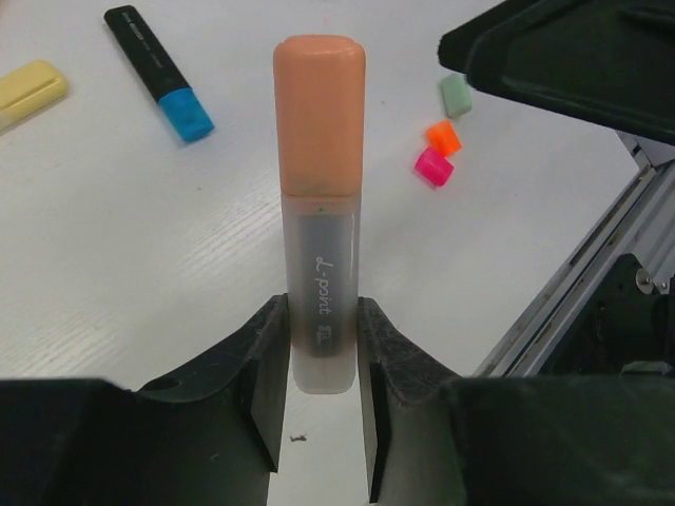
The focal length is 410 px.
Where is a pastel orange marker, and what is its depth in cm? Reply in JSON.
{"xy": [320, 69], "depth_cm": 10.1}
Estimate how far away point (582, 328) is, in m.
0.417
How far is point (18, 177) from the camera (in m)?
0.253
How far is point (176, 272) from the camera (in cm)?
27.9
